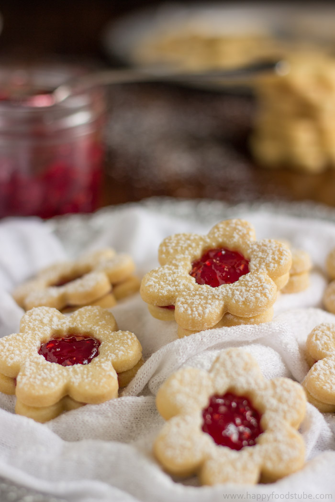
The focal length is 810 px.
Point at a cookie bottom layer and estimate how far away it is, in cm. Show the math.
Position in the image: (233, 322)
Edges: (177, 332), (273, 314)
Span in the image = √((273 - 177)² + (332 - 314)²) = 98 px
Real span ≈ 3.6 cm
Distance = focal length · real span / span in the image = 810 · 3.6 / 98 = 29.8 cm
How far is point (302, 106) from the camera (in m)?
0.57
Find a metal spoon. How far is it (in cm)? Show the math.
Position in the image: (164, 77)
Edges: (52, 92), (283, 69)
Span in the image = √((283 - 52)² + (92 - 69)²) = 232 px
Real span ≈ 13.9 cm
Distance = focal length · real span / span in the image = 810 · 13.9 / 232 = 48.5 cm
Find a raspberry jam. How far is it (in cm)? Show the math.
Position in the image: (231, 421)
Edges: (208, 405), (256, 437)
Span in the image = √((256 - 208)² + (437 - 405)²) = 58 px
Real span ≈ 1.9 cm
Distance = focal length · real span / span in the image = 810 · 1.9 / 58 = 26.5 cm
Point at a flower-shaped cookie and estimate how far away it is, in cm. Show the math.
Position in the image: (230, 422)
Edges: (162, 416), (296, 427)
Span in the image = √((296 - 162)² + (427 - 416)²) = 134 px
Real span ≈ 4.4 cm
Distance = focal length · real span / span in the image = 810 · 4.4 / 134 = 26.6 cm
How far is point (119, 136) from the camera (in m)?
0.65
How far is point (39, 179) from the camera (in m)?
0.45
